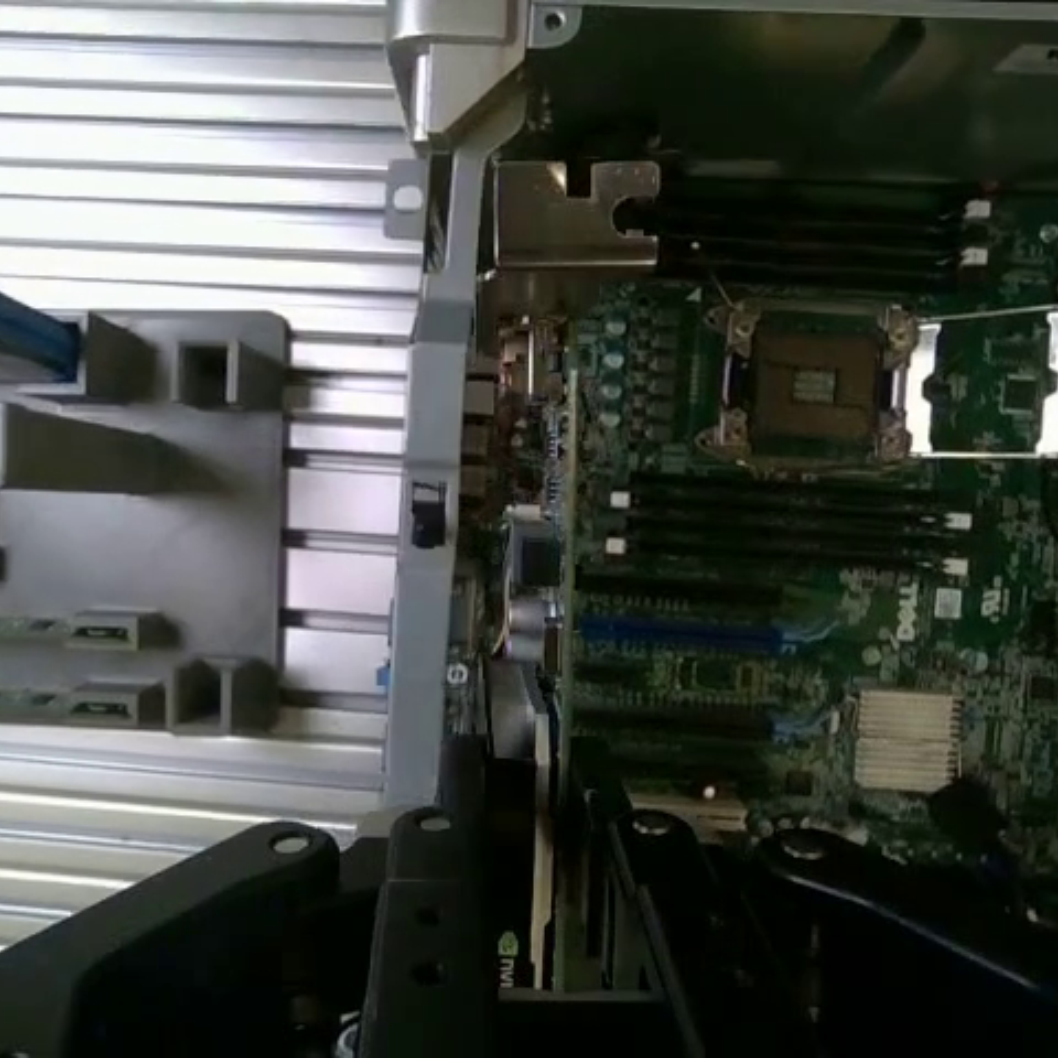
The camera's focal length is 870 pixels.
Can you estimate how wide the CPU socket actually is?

~3.1 inches

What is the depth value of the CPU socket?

~15.3 inches

